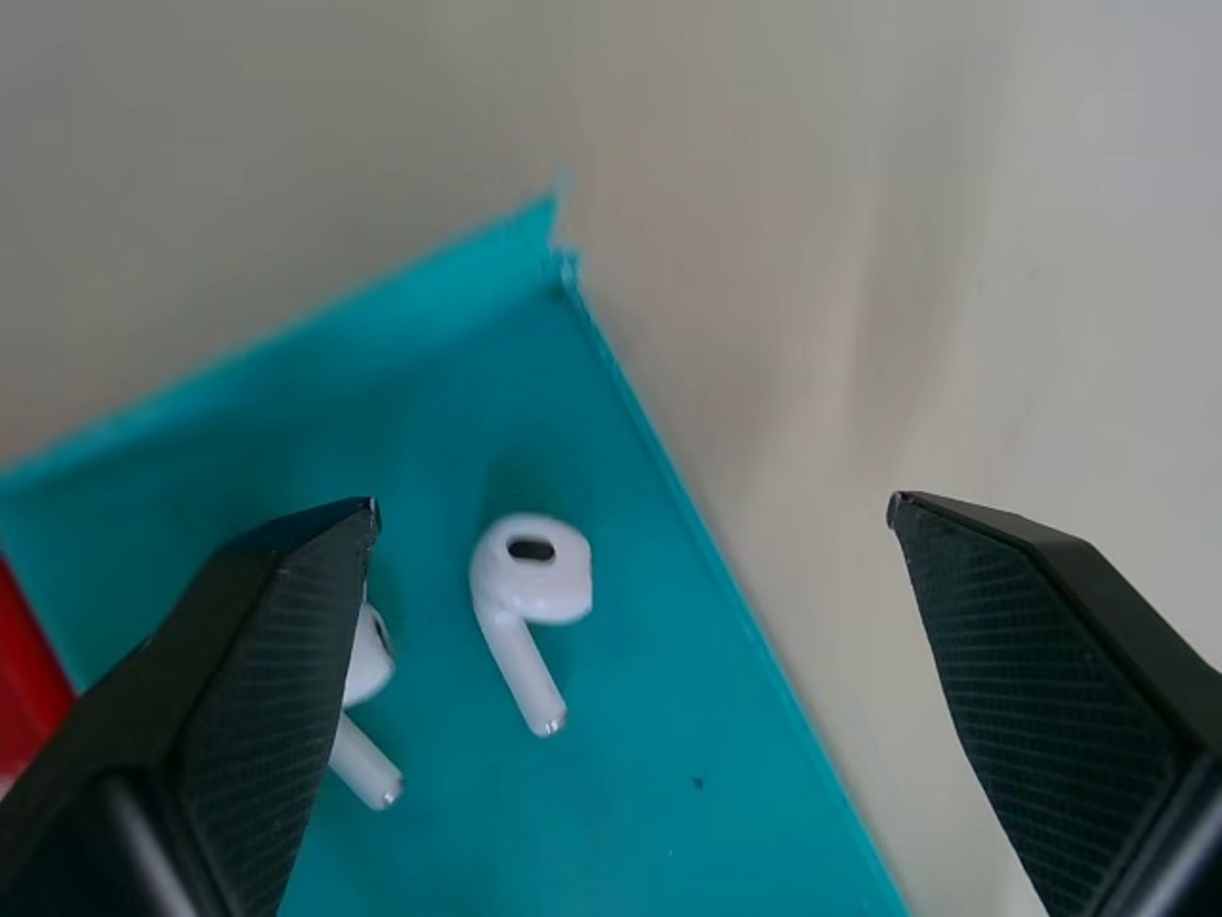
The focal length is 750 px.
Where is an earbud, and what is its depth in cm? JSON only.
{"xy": [531, 574], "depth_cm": 11.8}
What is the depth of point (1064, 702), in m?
0.066
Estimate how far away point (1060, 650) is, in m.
0.066
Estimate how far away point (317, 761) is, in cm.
8.0
